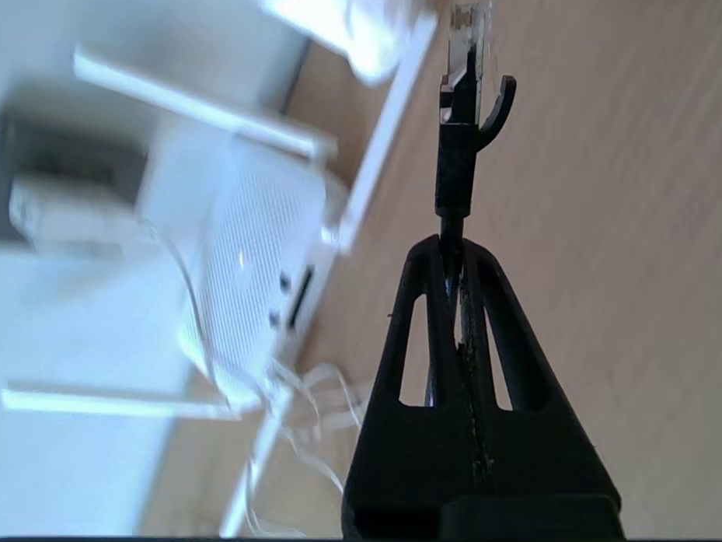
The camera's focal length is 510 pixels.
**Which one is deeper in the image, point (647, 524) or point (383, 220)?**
Point (383, 220).

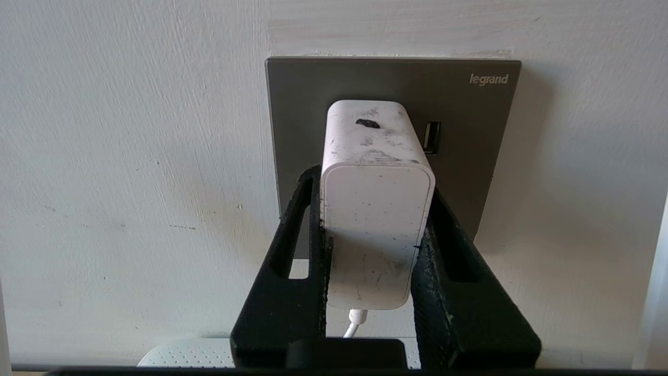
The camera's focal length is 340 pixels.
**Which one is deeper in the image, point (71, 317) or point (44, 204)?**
Point (71, 317).

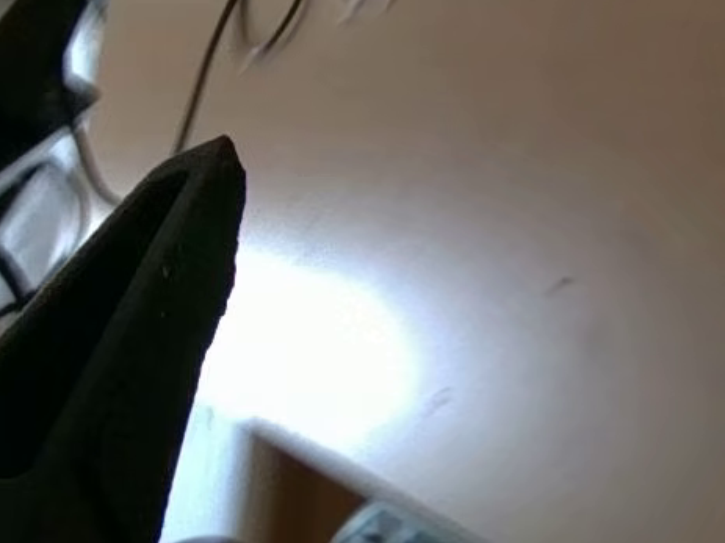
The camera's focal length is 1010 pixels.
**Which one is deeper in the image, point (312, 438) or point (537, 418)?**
Point (312, 438).

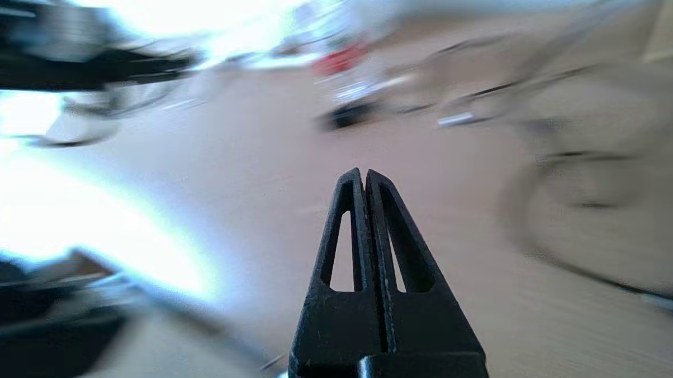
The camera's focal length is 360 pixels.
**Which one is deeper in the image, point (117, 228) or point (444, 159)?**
Point (117, 228).

